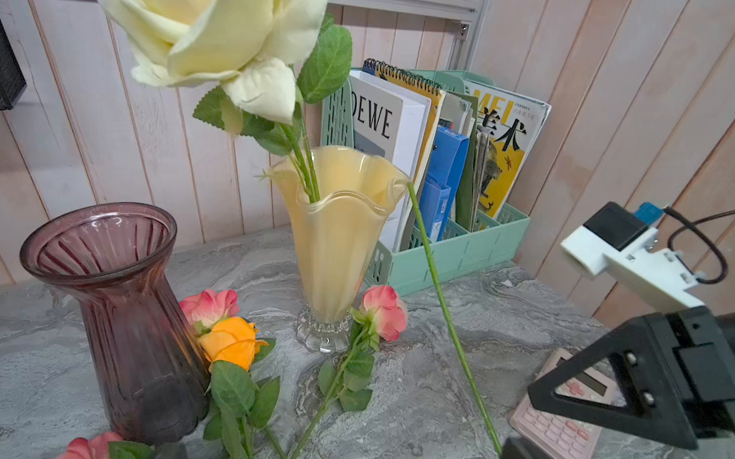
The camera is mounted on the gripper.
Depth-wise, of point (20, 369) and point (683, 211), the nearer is point (20, 369).
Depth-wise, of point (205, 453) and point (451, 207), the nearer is point (205, 453).
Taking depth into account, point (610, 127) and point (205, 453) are 0.706 meters apart.
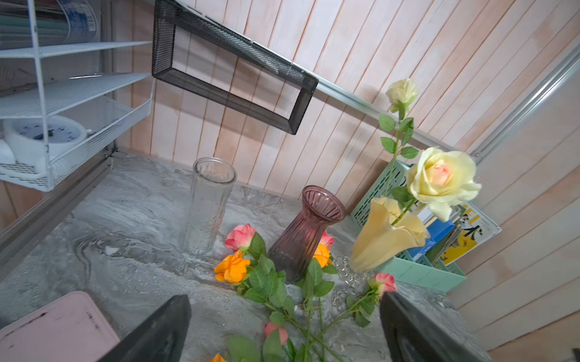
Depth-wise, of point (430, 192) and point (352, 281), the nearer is point (430, 192).
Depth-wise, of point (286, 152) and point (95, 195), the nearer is point (95, 195).
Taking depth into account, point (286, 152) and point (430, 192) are 0.481 meters apart.
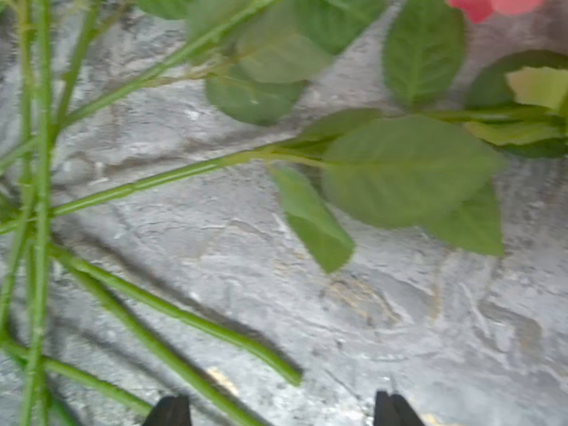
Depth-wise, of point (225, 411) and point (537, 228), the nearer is point (537, 228).
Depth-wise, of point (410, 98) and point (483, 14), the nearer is point (483, 14).
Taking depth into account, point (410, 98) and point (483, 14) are 0.041 meters apart.
